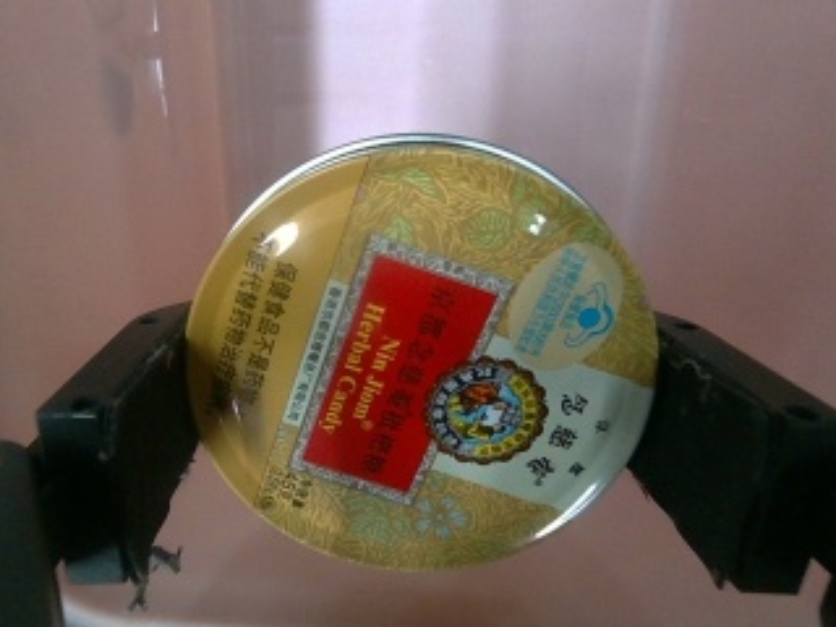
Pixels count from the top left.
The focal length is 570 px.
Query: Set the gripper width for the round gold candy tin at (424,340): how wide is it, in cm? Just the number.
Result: 6.6
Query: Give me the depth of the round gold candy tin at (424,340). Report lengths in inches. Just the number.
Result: 3.1
